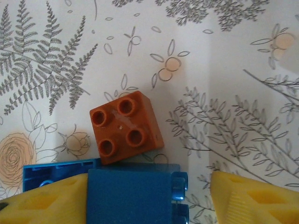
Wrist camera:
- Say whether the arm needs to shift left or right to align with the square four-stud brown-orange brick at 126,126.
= left
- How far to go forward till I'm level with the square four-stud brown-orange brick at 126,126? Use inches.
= 0.5
